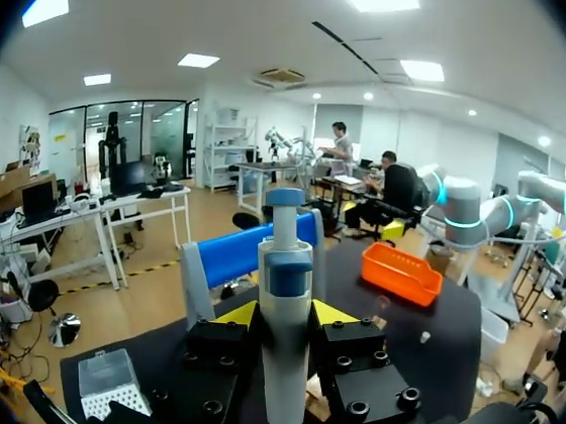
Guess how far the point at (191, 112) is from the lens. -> That's 512.3 cm.
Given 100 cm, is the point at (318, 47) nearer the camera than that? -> no
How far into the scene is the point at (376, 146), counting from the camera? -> Depth: 512.3 cm.
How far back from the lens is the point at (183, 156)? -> Looks like 543.1 cm.
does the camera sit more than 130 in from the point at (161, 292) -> no
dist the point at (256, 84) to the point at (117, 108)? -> Estimated: 355.2 cm.
